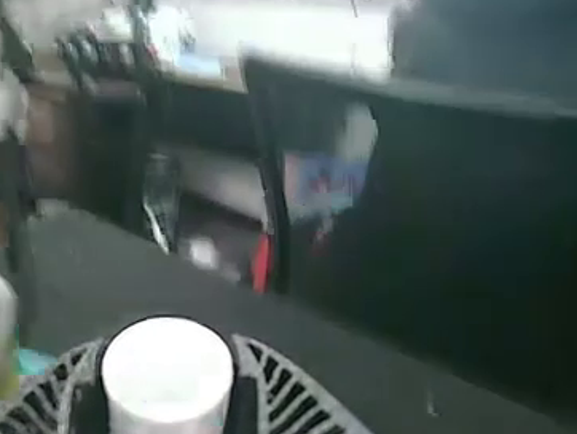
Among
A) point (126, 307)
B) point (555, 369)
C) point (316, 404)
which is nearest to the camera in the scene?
point (316, 404)

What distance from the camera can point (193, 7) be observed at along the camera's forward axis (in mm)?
3003

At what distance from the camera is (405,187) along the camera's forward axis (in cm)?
71.9

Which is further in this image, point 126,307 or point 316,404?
point 126,307

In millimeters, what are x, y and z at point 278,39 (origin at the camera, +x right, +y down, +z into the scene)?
(-43, -697, 2873)

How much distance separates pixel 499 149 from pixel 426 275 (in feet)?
0.47

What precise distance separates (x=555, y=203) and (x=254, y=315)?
29.4 centimetres

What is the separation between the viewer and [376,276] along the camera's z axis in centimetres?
76.2

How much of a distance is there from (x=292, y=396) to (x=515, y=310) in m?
0.62

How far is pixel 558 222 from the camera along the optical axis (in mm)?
655

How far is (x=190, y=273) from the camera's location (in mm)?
578

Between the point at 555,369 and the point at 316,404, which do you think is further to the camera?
the point at 555,369

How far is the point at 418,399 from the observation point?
0.45 m

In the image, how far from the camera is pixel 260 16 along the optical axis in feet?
9.45

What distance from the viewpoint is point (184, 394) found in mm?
115

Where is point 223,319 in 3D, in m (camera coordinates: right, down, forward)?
(-0.046, 0.074, 0.513)

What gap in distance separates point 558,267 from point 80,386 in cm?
61.7

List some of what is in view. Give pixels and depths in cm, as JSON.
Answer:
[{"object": "glue stick", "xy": [168, 385], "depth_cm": 11.6}]
